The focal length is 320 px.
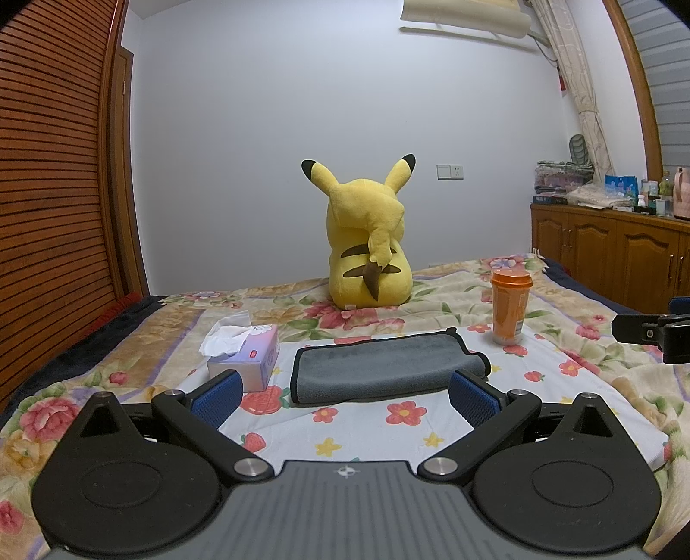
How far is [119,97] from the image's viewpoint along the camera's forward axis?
51.86 inches

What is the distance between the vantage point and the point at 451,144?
1743mm

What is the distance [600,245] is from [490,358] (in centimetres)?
132.7

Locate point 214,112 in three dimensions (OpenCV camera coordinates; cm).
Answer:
(-80.6, -112.2, 157.3)

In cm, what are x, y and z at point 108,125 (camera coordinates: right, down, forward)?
(-77.5, -56.2, 70.4)

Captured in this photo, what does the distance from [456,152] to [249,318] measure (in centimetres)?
172.9

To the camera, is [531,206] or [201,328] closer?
[201,328]

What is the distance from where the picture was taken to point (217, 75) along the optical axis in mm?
1496

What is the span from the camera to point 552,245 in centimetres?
170.6

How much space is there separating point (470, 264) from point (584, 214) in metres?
0.875

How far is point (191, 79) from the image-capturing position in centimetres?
148.1

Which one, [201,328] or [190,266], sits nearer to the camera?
[201,328]

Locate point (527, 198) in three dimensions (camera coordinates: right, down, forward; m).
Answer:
(1.211, -0.679, 1.855)

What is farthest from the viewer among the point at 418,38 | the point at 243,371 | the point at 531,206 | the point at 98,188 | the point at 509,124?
the point at 531,206

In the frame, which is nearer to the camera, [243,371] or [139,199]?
[243,371]

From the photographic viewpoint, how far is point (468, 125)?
1.708m

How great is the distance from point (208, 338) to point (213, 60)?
75.67 inches

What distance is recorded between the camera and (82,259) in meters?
0.657

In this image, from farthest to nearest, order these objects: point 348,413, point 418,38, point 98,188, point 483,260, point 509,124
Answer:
point 509,124, point 418,38, point 483,260, point 98,188, point 348,413

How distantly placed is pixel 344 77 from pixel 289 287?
1.365 meters

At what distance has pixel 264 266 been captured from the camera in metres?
1.880

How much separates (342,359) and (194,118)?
5.989ft

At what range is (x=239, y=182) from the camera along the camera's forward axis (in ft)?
5.655
